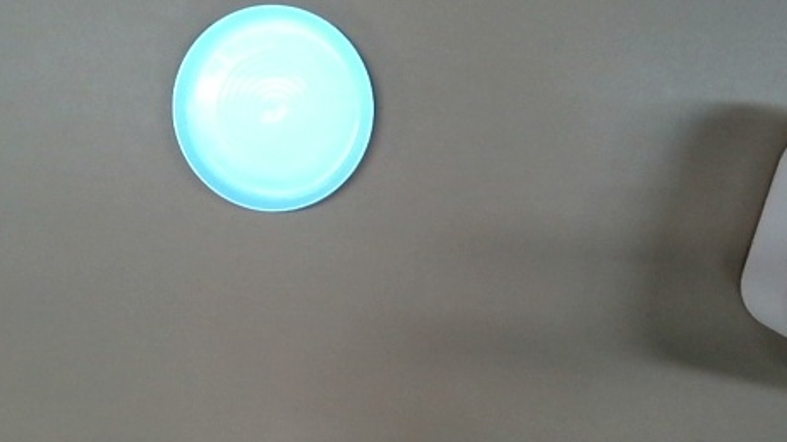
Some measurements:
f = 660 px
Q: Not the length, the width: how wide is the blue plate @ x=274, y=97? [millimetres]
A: Approximately 182 millimetres
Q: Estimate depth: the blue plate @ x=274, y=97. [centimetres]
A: Approximately 60.6 centimetres
